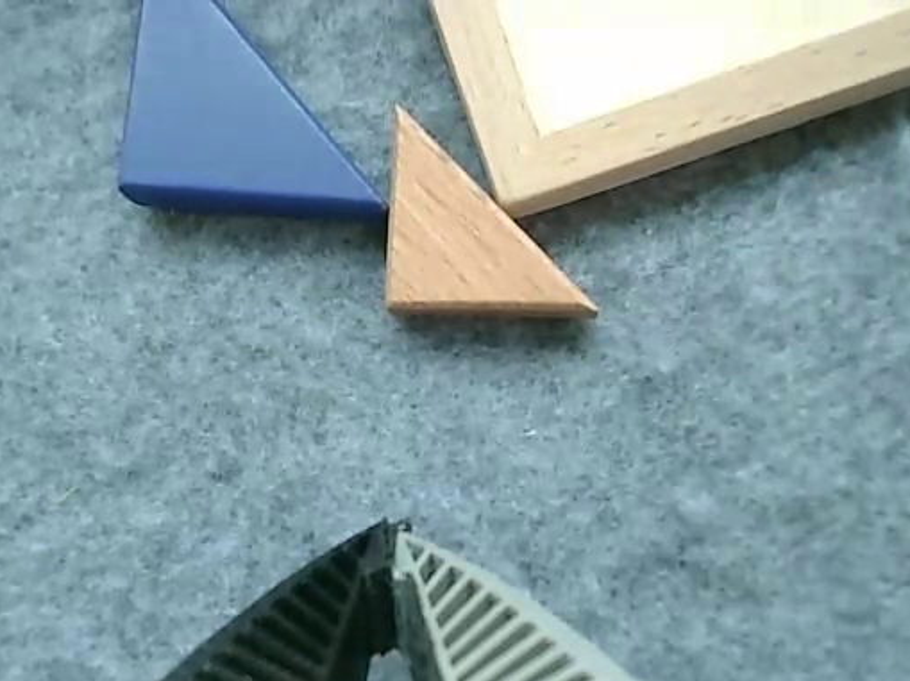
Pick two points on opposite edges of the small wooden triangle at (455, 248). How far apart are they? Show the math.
Real size ≈ 2.4 cm
Endpoints: (393, 310), (499, 206)
Apparent size = sqrt((499 - 393)^2 + (310 - 206)^2) = 148 px
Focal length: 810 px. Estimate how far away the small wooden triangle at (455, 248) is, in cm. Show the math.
Distance = focal length * real size / apparent size = 810 * 2.4 / 148 = 13.1 cm
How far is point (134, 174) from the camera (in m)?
0.138
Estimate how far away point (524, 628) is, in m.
0.101
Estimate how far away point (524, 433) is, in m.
0.135
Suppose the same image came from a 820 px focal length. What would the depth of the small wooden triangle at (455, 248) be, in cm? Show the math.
Distance = focal length * real size / apparent size = 820 * 2.4 / 148 = 13.3 cm
